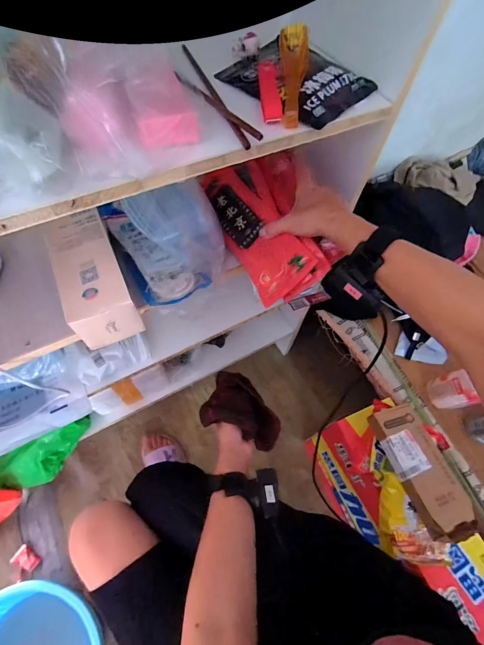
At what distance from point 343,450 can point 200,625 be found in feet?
1.607

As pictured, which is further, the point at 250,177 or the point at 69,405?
the point at 69,405

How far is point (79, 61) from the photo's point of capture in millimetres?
227

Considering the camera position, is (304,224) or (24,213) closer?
(24,213)

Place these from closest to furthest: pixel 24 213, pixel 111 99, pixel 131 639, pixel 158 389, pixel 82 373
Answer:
pixel 111 99, pixel 24 213, pixel 131 639, pixel 82 373, pixel 158 389

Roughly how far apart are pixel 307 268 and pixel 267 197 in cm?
13.7

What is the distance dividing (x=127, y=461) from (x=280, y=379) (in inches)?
22.49

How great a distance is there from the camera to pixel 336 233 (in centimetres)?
35.8

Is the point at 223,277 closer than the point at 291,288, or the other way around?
the point at 291,288

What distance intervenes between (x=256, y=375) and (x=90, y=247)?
733 millimetres

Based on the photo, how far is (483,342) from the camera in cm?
27.3

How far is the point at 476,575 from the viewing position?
0.562 m

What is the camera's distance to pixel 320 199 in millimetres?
399

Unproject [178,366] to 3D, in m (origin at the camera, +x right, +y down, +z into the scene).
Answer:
(-0.171, 0.121, 0.824)

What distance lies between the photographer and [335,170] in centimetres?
45.8

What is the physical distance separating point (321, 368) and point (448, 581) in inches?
26.04

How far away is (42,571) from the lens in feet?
2.601

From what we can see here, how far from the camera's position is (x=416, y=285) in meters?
0.320

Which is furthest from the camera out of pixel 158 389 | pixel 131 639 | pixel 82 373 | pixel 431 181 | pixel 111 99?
pixel 431 181

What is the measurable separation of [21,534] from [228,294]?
0.862 m

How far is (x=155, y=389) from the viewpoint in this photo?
80.1cm

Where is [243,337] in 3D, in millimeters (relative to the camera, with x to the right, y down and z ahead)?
(5, 48, 957)

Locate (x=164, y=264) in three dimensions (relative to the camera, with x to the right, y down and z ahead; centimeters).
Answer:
(-11.9, -8.9, 47.0)
